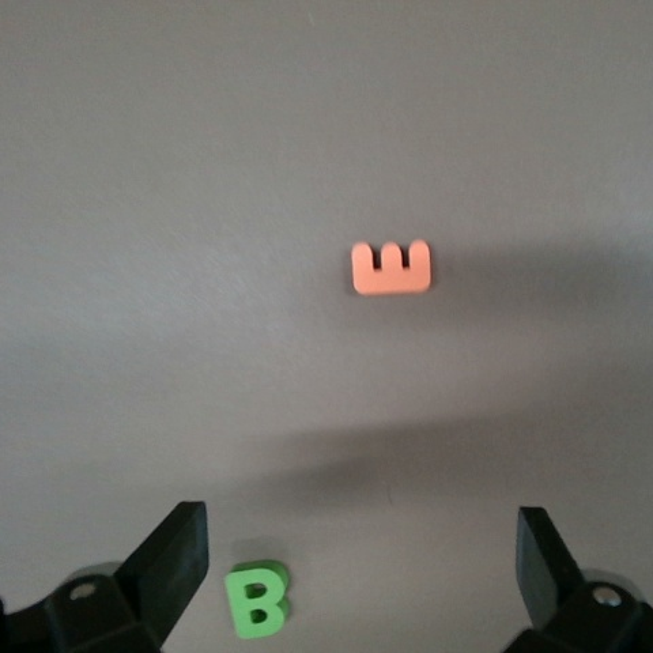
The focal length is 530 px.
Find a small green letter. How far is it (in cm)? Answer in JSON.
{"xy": [257, 585], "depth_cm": 23.5}
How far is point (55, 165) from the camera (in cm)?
21.9
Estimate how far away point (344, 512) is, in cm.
23.3
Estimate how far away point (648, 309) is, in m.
0.23
